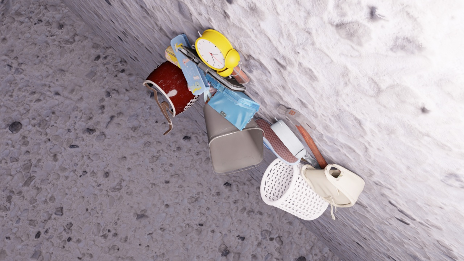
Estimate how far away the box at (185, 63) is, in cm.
113.0
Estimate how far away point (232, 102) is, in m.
1.071
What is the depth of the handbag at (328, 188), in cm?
105.1
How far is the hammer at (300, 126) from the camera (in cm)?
102.3
